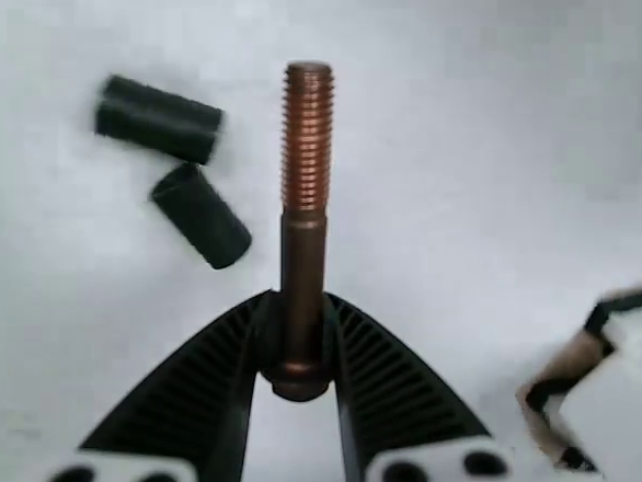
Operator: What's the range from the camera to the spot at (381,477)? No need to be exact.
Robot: approx. 7 cm
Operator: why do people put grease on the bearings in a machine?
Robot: grease cuts down friction and wear so the parts turn smoothly.
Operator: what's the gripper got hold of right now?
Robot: it's holding a copper-colored bolt between its fingers.
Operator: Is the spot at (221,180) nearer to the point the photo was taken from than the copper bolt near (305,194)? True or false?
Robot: false
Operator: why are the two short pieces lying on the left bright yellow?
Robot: they aren't yellow, they're a dark, nearly black color.
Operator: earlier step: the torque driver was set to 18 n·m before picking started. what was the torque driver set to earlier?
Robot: it was set to 18 n·m.
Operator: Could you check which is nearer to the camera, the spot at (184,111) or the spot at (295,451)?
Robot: the spot at (184,111)
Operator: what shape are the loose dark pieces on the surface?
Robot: short cylinders
